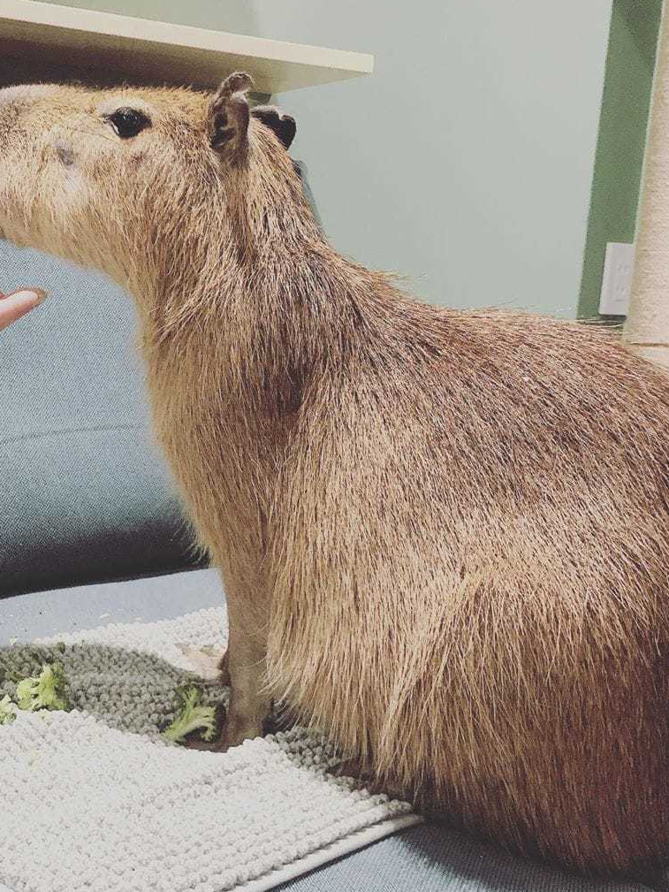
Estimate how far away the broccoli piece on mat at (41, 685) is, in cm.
119.0
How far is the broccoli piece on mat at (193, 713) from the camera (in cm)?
115.8
